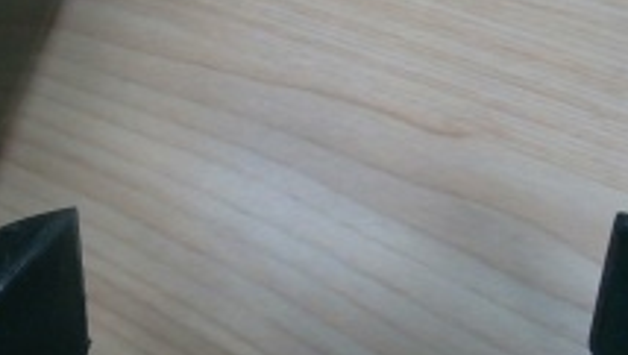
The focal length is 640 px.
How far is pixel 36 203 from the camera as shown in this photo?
154 millimetres

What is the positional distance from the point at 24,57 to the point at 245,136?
0.070m

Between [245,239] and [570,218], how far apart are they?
0.242 feet

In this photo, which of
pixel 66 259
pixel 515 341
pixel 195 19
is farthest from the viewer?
pixel 195 19

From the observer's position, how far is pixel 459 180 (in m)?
0.153

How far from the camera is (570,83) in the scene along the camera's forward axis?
0.165 metres

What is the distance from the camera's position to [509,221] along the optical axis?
14.7 cm

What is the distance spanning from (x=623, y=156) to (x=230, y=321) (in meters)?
0.099

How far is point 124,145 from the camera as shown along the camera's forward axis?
0.161 metres

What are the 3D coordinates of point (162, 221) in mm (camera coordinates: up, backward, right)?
(-11, -150, -36)

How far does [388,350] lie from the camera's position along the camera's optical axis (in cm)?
13.3

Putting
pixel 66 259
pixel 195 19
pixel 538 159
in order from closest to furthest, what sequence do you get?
pixel 66 259, pixel 538 159, pixel 195 19

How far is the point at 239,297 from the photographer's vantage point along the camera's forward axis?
0.460 feet

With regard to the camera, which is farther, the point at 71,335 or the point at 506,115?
the point at 506,115

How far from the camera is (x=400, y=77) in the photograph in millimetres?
168

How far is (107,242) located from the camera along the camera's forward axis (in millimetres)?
148

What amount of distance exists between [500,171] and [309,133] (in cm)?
4.6

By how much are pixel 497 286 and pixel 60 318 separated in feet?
0.304

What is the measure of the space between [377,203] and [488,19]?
0.209 feet

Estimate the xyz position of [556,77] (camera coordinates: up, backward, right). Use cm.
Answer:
(2.5, -16.6, 6.1)

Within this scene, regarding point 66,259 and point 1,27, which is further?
point 1,27

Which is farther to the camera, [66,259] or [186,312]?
[186,312]

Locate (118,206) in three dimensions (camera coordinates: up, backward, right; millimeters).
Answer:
(-7, -153, -48)
